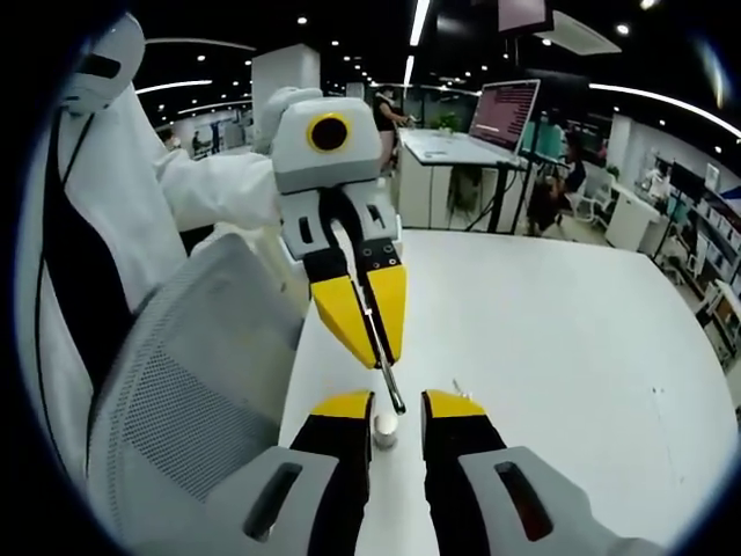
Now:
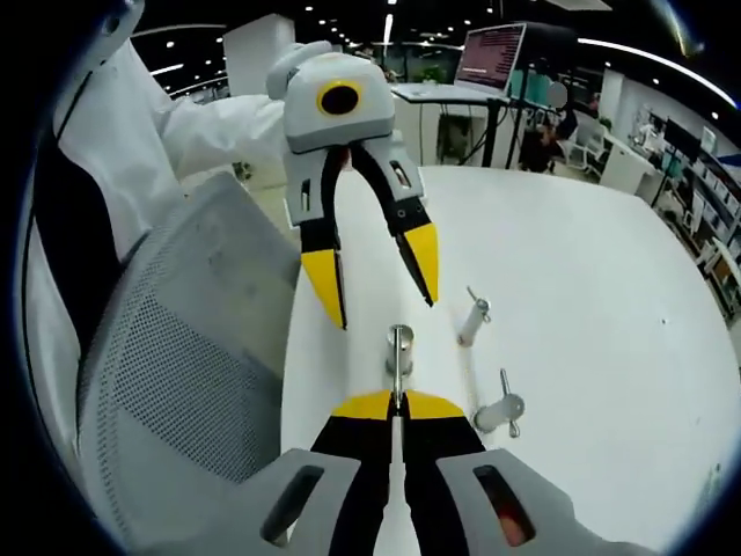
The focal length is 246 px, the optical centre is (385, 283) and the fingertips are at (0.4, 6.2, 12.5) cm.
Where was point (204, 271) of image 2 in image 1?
[209, 325]
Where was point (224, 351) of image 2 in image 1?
[226, 400]
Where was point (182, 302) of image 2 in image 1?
[188, 354]
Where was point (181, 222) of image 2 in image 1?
[190, 278]
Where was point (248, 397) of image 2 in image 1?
[247, 443]
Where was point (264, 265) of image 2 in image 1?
[266, 323]
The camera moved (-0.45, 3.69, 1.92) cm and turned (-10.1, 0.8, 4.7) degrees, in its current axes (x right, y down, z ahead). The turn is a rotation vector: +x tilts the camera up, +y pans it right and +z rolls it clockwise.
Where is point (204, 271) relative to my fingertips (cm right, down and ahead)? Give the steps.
Match in image 1: (209, 325)
Lens distortion: too large to triangulate
Depth by eye ≈ 20.5 cm
Right of the camera ≈ -19.0 cm
Down from the camera ≈ -1.2 cm
Offset = (right, down, depth) - fingertips = (-19.0, -1.2, 20.5) - (0.4, 6.2, 12.5) = (-19.4, -7.4, 8.0) cm
Between the fingers? no
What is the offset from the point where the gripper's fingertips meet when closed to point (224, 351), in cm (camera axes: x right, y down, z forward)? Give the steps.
Match in image 1: (226, 400)
Lens distortion: too large to triangulate
Depth by eye ≈ 20.9 cm
Right of the camera ≈ -16.9 cm
Down from the camera ≈ 7.1 cm
Offset = (right, down, depth) - fingertips = (-16.9, 7.1, 20.9) - (0.4, 6.2, 12.5) = (-17.3, 0.9, 8.4) cm
Between the fingers? no
